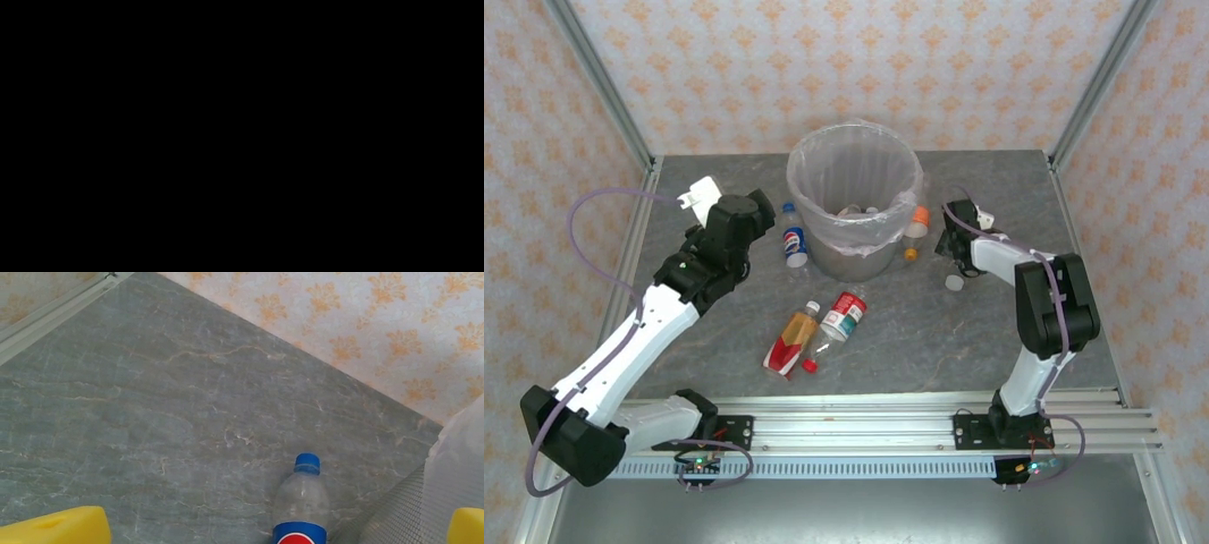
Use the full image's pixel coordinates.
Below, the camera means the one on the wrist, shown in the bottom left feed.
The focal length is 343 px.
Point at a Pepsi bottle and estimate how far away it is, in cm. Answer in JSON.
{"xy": [297, 506], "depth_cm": 36.1}
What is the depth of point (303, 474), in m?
0.392
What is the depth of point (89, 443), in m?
0.376
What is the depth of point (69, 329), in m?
0.454
